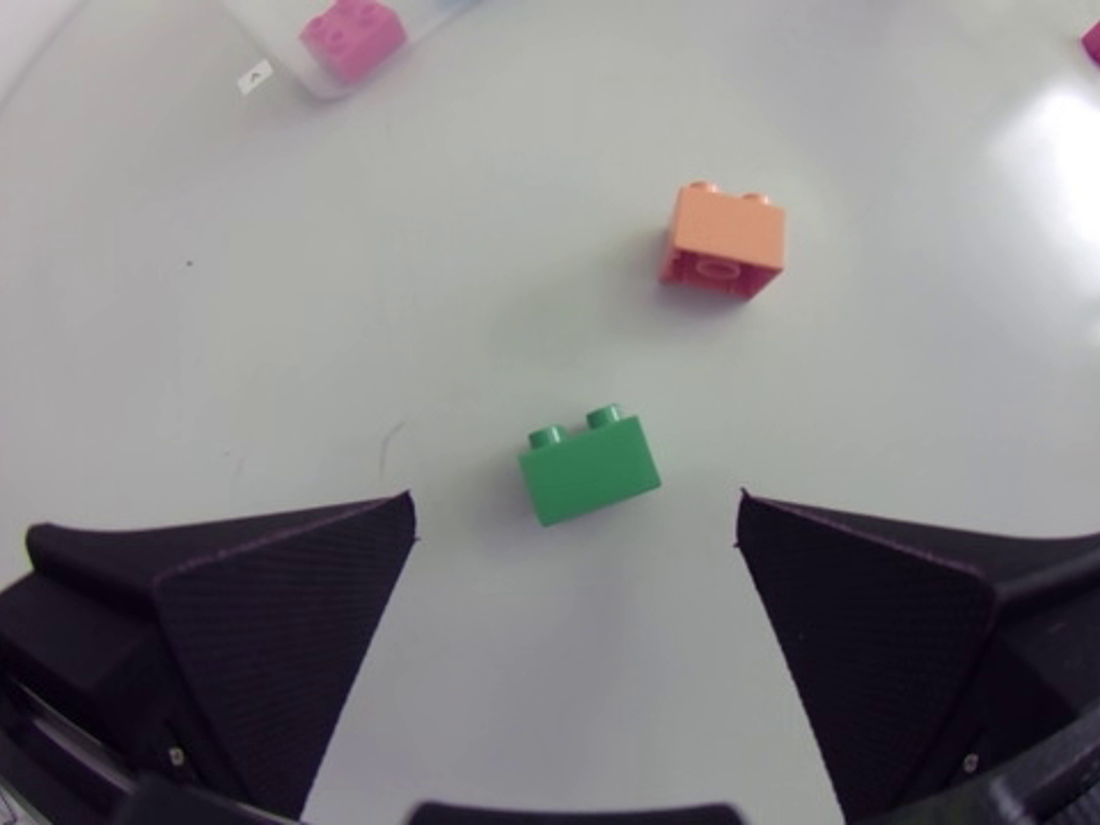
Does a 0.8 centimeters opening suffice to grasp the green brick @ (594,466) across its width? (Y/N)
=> N
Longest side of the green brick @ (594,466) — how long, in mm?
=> 32
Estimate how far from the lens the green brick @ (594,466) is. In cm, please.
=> 12.5
